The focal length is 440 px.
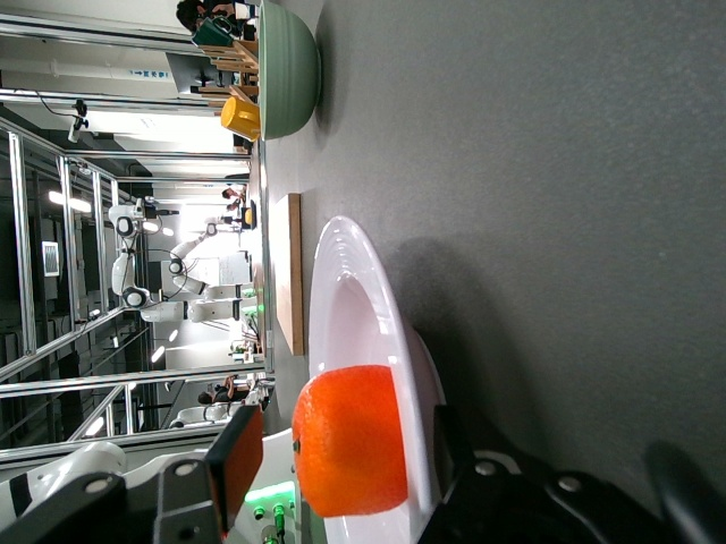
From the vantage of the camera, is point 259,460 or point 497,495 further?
point 259,460

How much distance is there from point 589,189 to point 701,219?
1.17 inches

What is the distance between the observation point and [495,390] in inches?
6.06

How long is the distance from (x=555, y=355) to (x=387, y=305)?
0.164 feet

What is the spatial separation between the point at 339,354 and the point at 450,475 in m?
0.173

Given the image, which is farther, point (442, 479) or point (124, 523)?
point (442, 479)

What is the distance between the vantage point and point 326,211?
43.7 centimetres

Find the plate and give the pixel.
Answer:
(353, 285)

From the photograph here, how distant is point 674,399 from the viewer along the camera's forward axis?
0.089 metres

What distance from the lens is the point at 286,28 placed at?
1.303 feet

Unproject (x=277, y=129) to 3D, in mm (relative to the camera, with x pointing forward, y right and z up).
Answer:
(443, -90, 146)

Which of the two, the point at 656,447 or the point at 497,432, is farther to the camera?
the point at 497,432

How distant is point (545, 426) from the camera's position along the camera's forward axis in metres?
0.128

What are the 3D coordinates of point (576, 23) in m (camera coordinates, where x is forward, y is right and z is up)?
(0.110, 0.053, 0.064)

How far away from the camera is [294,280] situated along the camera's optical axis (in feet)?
2.102

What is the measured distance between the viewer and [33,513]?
9.7 cm

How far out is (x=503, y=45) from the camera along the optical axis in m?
0.141

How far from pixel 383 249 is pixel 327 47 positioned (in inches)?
9.72
